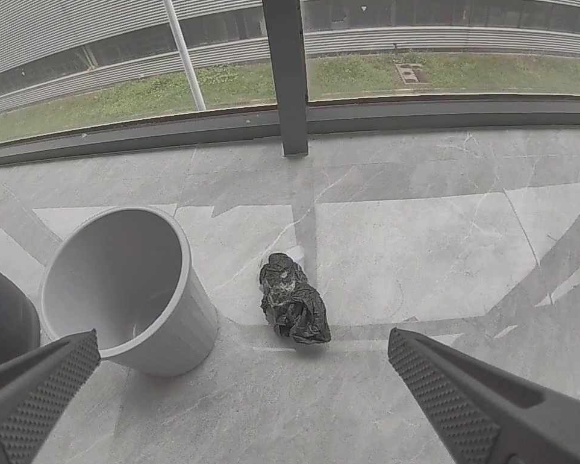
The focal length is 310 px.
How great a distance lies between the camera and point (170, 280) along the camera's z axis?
1.802 feet

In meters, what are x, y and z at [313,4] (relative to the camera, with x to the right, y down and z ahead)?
(0.070, -0.508, 0.598)

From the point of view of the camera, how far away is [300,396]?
0.49 m

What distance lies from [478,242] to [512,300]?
13.2 cm

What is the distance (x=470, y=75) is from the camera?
74.6 cm

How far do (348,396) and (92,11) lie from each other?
1.00 metres

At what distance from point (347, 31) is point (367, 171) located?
0.34m

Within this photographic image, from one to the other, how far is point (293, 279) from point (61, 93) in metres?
0.92

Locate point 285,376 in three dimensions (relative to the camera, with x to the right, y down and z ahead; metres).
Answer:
(-0.002, 0.241, 0.508)

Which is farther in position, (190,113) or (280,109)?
(190,113)

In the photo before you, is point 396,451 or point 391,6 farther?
point 391,6

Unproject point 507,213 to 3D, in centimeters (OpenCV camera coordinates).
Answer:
(47.9, -2.5, 62.8)

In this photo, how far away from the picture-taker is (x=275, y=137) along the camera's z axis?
84.4 cm

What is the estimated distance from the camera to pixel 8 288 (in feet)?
1.60

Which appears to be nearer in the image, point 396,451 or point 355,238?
point 396,451

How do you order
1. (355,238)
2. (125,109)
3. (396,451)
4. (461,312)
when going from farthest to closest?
(125,109), (355,238), (461,312), (396,451)

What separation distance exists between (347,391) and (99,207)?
73.2cm

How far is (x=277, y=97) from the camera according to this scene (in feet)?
2.15

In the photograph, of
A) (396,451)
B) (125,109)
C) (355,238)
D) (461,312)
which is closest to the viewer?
(396,451)

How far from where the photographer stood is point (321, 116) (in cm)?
81.0

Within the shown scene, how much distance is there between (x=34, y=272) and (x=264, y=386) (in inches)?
24.81

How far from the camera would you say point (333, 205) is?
27.30 inches

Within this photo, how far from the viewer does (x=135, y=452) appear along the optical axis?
435mm
